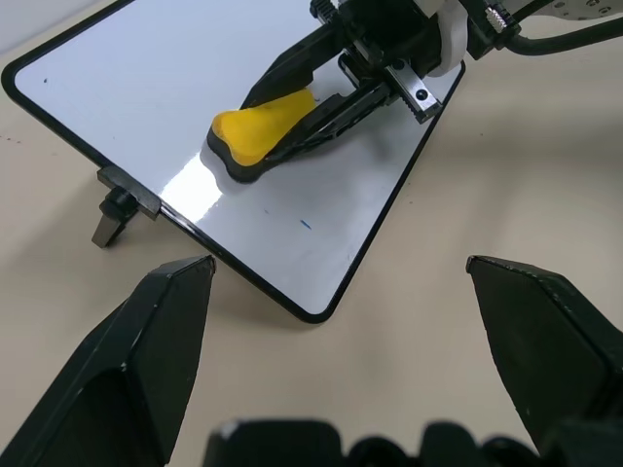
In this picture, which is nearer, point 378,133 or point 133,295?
point 133,295

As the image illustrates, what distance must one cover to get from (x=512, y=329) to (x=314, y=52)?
16.8 cm

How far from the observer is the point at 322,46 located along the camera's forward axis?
198mm

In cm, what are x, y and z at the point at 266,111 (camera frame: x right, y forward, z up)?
(-2.5, 20.7, 6.7)

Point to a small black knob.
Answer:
(116, 211)

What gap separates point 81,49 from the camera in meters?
0.194

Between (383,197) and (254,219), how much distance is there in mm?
85

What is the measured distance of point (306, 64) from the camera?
19.8cm

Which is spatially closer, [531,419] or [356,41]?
[531,419]

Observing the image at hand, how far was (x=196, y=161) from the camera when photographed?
0.202 meters

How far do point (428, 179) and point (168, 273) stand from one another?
0.220m

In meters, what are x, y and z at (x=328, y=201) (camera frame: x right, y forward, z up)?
(0.010, 0.224, 0.020)

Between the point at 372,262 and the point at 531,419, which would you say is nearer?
the point at 531,419

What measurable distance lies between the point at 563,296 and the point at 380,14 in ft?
0.536

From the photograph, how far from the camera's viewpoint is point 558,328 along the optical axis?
0.224 ft

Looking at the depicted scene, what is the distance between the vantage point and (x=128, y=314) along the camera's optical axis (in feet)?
0.218

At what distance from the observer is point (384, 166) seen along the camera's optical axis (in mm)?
248

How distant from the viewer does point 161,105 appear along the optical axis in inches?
8.07
